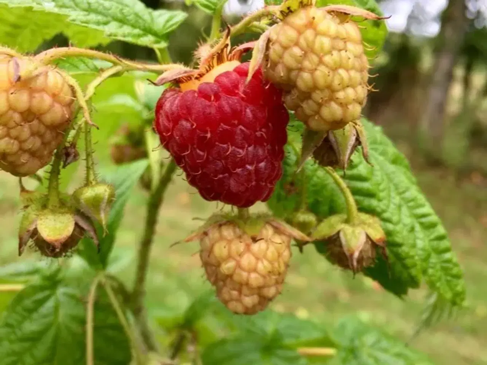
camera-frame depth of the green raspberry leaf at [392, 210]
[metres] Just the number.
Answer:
0.173
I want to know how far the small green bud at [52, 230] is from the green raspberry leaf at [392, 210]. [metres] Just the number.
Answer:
0.064
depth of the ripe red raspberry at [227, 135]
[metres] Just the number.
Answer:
0.143
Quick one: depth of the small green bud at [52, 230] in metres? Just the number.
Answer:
0.146
